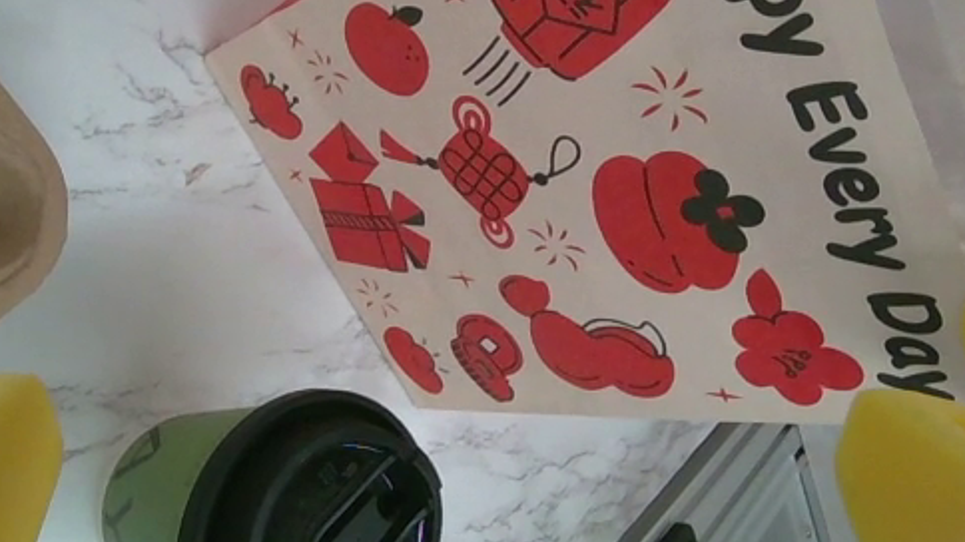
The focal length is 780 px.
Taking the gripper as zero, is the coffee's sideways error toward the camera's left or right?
left

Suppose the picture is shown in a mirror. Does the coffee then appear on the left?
no

